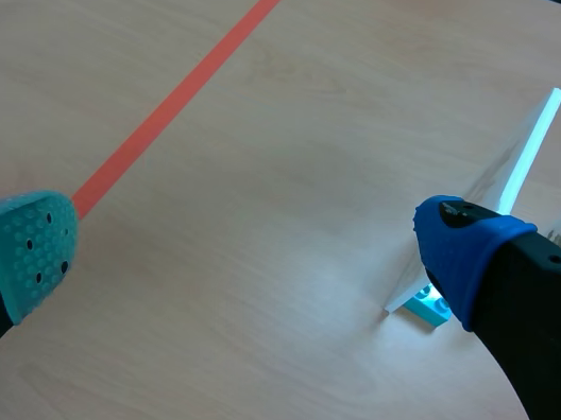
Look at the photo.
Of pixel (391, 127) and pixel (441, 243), pixel (441, 243) is higher.
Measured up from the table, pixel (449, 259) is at 21cm.
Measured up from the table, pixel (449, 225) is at 22cm.
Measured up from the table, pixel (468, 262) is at 22cm.
